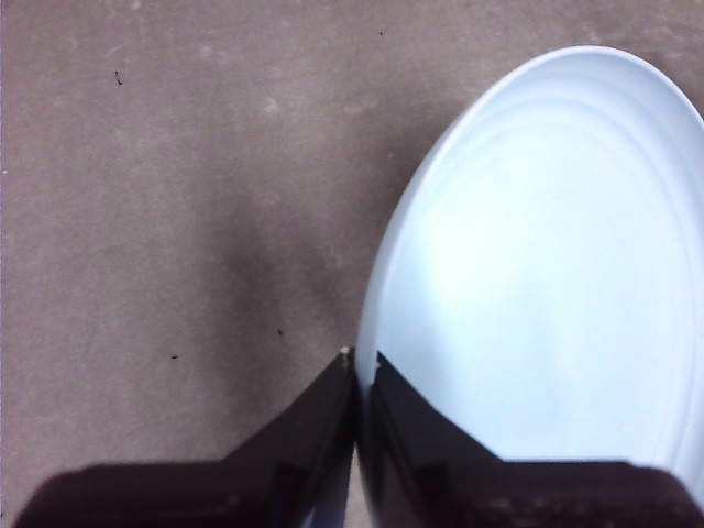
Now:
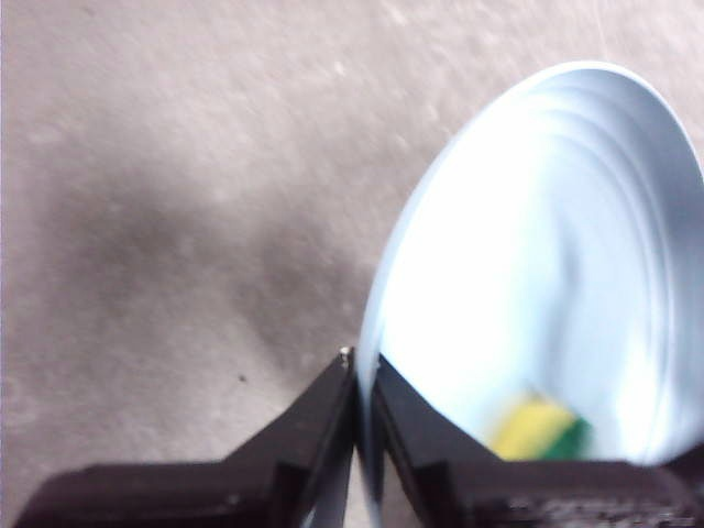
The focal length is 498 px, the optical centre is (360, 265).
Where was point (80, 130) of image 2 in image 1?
[371, 107]
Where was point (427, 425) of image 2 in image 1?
on the gripper
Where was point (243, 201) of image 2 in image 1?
hidden
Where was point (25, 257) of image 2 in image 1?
[339, 179]
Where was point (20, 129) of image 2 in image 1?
[337, 104]
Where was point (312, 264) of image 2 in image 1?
hidden
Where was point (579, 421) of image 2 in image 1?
out of view
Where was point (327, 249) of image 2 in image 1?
hidden
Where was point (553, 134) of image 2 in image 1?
moved
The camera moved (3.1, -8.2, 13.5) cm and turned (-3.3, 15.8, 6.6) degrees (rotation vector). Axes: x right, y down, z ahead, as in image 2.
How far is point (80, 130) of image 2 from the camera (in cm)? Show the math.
In image 1: (371, 107)
Lens distortion: small
Corrected for the turn = (371, 107) rotated by (3.3, -15.8, -6.6) degrees = (208, 76)
Shift in x = 208 - 80 = 128 px
Pixels from centre = 208 - 360 = -152 px
Depth = (focal length * move right - pixels from centre * move ahead) / shift = (498 * 3.1 - (-152) * 13.5) / 128 = (1543.8 - (-2052)) / 128 = 3595.8 / 128 = 28.1 cm
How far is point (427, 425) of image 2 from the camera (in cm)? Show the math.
In image 1: it moves with the camera, so can't triangulate
Depth: about 9.0 cm
